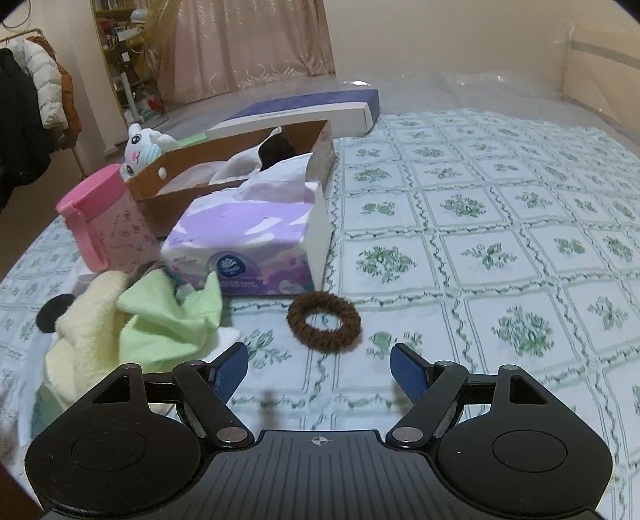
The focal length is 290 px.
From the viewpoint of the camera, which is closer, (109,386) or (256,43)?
(109,386)

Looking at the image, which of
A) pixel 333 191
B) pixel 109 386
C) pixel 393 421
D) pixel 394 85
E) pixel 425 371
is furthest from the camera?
pixel 394 85

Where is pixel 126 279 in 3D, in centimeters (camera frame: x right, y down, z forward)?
(-19.2, 0.2, 25.4)

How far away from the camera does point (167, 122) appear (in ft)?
4.788

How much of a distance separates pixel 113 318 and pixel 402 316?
0.808ft

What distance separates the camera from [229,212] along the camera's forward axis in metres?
0.244

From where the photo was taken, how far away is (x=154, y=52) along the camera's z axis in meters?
1.558

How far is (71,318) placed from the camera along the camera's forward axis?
0.201 m

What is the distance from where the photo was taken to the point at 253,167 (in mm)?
372

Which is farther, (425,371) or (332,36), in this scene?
(332,36)

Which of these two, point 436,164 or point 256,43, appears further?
point 256,43

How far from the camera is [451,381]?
3.10 inches

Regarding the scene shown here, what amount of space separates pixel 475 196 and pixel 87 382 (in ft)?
1.427

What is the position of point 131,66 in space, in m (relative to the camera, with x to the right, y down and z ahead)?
(-1.259, -1.413, 1.334)

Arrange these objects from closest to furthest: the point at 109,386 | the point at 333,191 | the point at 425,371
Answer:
the point at 109,386 < the point at 425,371 < the point at 333,191

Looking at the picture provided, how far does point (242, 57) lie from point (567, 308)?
232.9 cm

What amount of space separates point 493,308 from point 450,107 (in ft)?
2.187

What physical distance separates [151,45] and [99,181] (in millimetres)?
1929

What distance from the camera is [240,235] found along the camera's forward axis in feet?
0.744

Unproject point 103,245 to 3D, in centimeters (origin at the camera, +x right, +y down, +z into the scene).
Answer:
(-22.8, -3.4, 25.6)

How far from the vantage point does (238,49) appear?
163.7 cm

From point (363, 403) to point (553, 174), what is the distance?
0.448 metres

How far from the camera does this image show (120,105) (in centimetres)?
147.8
